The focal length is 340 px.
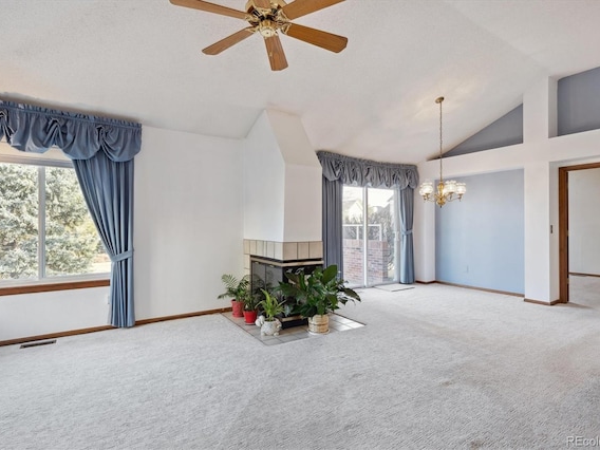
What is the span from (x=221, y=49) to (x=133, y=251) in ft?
9.20

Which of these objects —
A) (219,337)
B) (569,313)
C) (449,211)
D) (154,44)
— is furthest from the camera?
(449,211)

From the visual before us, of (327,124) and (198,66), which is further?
(327,124)

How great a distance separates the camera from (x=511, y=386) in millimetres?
2701

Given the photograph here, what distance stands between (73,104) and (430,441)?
4.58 metres

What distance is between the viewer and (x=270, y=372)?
2.99 m

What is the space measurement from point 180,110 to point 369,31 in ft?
7.93

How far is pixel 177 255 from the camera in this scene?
4.64m

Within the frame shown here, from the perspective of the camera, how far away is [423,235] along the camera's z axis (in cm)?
721

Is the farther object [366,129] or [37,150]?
[366,129]

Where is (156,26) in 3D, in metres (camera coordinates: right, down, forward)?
(-1.31, -1.81, 3.10)

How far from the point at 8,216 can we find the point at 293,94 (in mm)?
3584

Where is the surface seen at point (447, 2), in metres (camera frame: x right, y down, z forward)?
(1.56, -2.35, 3.62)

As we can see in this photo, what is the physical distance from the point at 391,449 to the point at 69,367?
2.88 metres

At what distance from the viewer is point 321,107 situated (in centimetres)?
473

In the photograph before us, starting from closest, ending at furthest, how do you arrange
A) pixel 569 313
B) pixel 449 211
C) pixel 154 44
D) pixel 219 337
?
1. pixel 154 44
2. pixel 219 337
3. pixel 569 313
4. pixel 449 211

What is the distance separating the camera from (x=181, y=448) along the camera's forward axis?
1987 mm

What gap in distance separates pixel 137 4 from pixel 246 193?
8.80ft

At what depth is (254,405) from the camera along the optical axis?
2.45m

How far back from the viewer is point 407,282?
7076 mm

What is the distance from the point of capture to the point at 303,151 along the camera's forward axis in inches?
175

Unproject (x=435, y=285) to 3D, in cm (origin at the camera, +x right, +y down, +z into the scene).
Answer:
(275, 123, 692)
